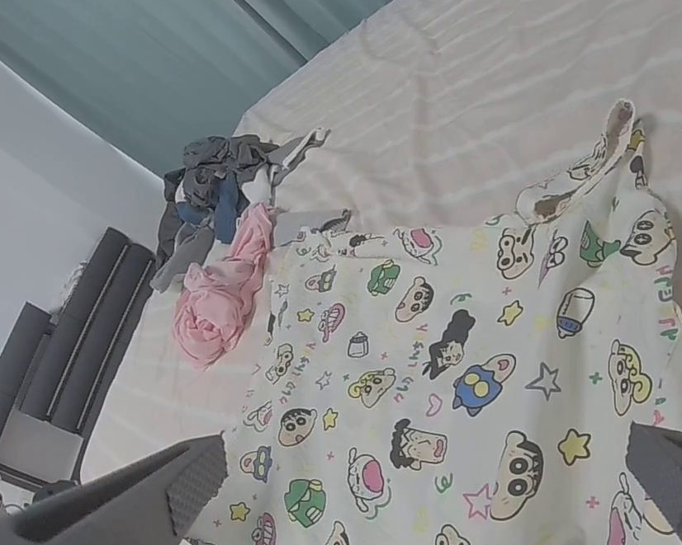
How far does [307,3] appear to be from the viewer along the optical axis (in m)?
1.485

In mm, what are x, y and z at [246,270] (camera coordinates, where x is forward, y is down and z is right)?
(730, -3, -160)

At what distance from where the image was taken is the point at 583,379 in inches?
9.80

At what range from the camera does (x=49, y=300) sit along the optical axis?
2473 mm

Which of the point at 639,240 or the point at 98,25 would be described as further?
the point at 98,25

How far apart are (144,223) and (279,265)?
91.54 inches

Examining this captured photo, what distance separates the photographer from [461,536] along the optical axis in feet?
0.864

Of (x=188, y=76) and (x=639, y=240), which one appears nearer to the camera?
(x=639, y=240)

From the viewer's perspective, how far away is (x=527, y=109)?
0.445 m

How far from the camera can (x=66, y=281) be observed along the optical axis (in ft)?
8.338

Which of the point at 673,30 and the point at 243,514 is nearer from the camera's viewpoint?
the point at 673,30

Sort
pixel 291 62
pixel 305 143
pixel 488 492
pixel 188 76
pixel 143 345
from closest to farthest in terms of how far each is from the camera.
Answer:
1. pixel 488 492
2. pixel 305 143
3. pixel 143 345
4. pixel 291 62
5. pixel 188 76

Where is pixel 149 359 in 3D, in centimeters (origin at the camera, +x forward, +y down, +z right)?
(102.3, 21.7, -46.9)

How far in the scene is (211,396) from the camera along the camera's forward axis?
2.245 ft

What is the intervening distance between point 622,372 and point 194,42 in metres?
2.094

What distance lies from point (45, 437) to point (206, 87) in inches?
88.61

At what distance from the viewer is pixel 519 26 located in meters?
0.545

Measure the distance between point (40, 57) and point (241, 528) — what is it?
2.732 m

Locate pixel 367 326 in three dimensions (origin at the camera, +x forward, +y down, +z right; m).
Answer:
(0.465, 0.058, 0.028)

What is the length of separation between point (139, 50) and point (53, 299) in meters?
1.598

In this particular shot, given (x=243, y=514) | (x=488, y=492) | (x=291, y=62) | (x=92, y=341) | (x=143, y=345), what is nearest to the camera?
(x=488, y=492)

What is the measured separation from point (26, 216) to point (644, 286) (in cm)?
313.0

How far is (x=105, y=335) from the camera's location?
244.3 centimetres
